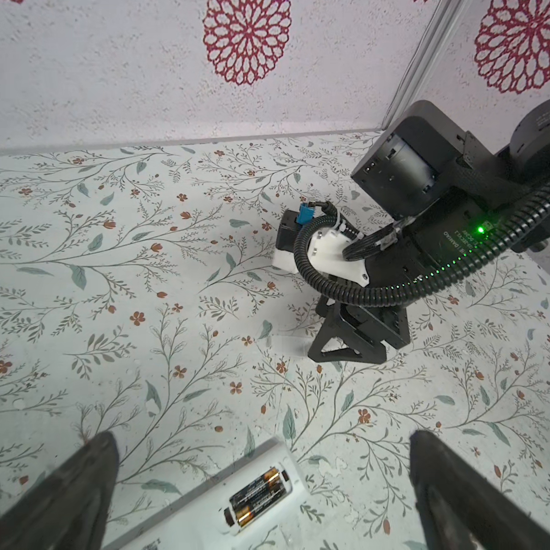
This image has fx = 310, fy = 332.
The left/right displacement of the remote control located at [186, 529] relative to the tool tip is 0.060 meters to the left.
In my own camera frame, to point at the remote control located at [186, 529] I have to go down.
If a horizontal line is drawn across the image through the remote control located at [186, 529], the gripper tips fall above it.
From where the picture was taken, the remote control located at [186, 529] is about 0.241 meters away.
